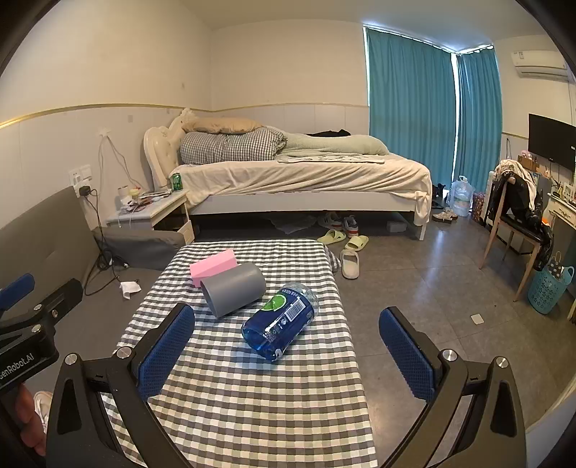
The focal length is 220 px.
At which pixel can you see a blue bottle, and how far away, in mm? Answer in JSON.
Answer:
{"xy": [281, 320], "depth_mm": 275}

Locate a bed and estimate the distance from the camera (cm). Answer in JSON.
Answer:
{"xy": [306, 180], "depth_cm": 143.9}

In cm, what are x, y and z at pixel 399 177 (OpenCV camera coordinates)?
(78.1, -44.9, 136.4)

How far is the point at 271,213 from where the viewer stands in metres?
1.97

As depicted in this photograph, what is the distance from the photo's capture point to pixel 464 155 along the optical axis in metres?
2.42

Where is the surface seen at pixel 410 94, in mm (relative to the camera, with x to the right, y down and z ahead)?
(1756, -2088, 2277)

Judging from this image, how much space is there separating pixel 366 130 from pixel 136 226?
111.97 inches

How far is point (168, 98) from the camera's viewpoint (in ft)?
4.96

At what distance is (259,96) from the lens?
7.987ft

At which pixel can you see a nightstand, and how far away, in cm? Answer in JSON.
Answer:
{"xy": [151, 212], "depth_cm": 102.5}

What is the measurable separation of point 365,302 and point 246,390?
0.94 metres

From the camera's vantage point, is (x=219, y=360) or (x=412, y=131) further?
(x=412, y=131)

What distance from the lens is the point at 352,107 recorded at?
8.067ft

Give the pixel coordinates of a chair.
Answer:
[515, 223]

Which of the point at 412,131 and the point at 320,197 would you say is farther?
the point at 412,131

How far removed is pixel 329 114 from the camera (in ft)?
8.26

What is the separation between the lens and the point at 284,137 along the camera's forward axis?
5.690ft

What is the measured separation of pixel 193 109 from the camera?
2.01 meters

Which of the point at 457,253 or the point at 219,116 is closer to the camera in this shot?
the point at 457,253

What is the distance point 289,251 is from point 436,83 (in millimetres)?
3626

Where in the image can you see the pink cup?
(213,267)

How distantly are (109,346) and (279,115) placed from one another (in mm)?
2893
